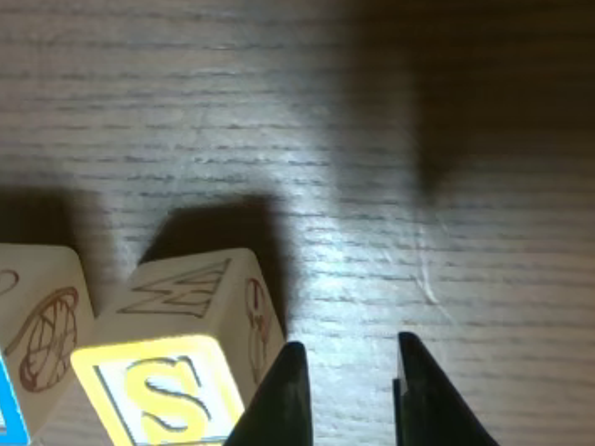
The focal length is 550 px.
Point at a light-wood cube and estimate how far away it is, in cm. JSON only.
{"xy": [171, 364], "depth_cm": 10.0}
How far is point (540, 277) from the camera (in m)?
0.118
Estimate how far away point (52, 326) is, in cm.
11.6
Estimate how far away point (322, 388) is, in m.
0.136
